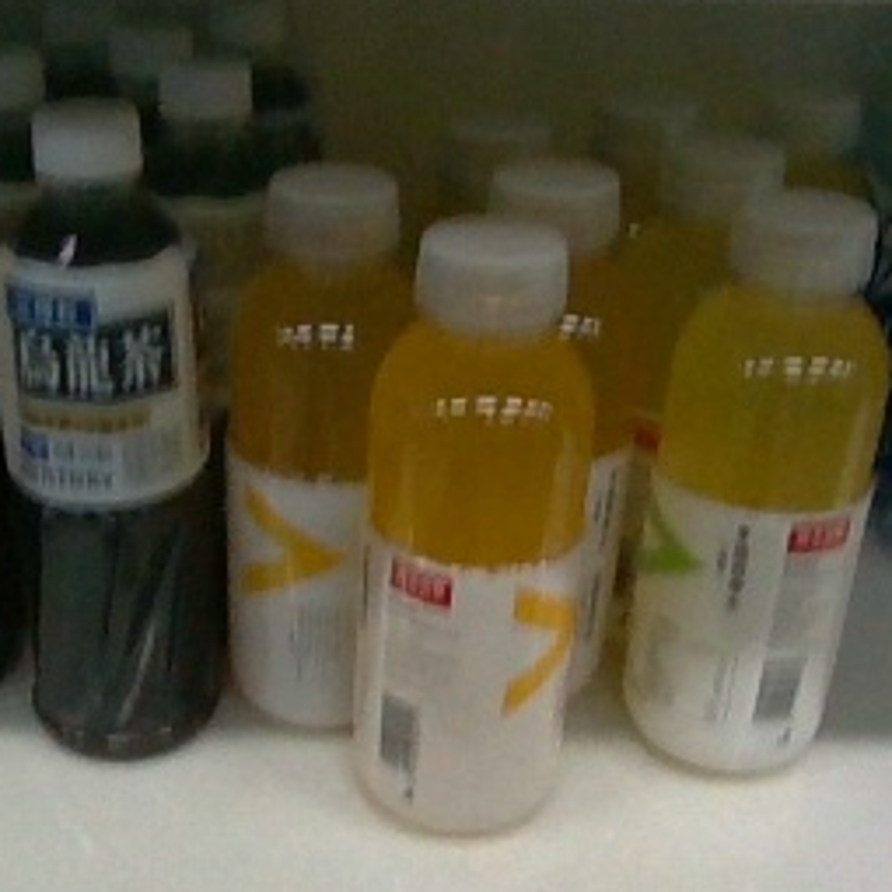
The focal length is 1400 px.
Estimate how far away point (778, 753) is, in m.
0.462
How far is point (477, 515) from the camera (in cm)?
38.7
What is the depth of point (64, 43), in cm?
52.0
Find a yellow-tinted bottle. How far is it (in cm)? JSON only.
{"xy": [480, 411], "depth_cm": 37.9}
